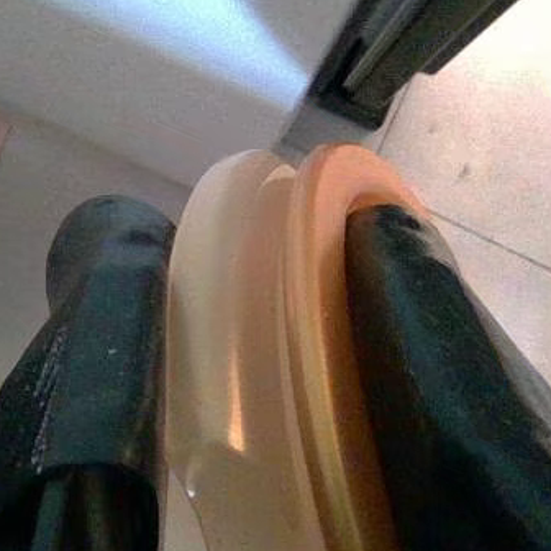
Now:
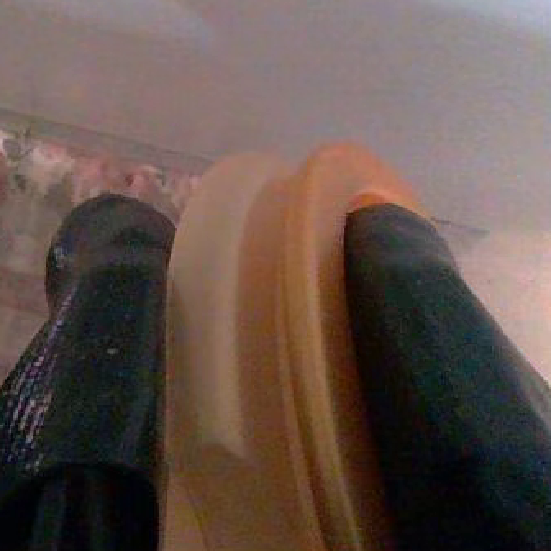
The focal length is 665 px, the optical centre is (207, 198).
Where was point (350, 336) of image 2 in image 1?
on the gripper
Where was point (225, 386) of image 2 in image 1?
moved
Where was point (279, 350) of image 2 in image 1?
on the gripper
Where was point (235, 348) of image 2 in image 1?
moved
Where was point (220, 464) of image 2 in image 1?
moved
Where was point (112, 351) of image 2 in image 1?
on the gripper
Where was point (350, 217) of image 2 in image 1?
on the gripper
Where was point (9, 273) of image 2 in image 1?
out of view
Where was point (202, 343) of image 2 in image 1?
moved
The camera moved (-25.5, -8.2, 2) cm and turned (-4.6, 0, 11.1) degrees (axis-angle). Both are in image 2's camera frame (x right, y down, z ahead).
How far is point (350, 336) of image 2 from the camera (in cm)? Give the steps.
Match in image 1: it moves with the camera, so can't triangulate
Depth by eye ≈ 6.9 cm
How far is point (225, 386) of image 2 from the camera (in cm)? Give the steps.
Match in image 1: it moved, so can't triangulate
Depth by eye ≈ 6.6 cm
